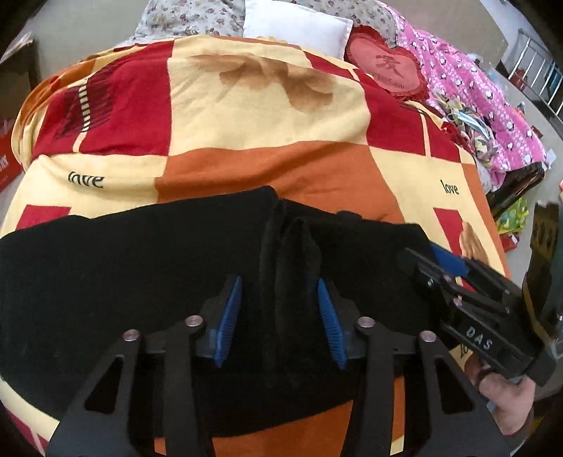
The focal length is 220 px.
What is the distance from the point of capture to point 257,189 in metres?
0.15

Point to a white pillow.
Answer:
(299,25)

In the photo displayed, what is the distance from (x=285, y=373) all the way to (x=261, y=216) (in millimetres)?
96

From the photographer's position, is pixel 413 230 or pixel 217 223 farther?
pixel 413 230

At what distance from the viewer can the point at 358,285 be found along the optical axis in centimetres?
13.1

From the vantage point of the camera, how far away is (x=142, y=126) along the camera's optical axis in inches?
7.15

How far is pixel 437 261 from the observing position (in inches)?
6.50

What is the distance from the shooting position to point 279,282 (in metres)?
0.12

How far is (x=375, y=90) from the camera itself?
0.822 ft

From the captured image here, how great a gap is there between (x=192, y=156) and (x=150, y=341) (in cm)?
16.4

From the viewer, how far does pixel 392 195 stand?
22.9 cm

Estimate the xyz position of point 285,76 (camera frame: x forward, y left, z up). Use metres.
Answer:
(0.211, -0.008, 0.182)

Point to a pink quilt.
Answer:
(486, 88)

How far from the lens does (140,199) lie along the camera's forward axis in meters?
0.15

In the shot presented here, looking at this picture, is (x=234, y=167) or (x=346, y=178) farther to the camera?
(x=346, y=178)

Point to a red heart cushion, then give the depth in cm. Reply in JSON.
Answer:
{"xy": [387, 67], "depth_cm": 58.9}

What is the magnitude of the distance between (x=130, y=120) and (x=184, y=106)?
0.220 ft

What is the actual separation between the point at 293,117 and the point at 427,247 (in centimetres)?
19.7

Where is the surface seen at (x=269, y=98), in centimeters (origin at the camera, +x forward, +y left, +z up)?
(21.5, 1.1, 15.1)

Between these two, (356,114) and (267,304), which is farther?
(356,114)
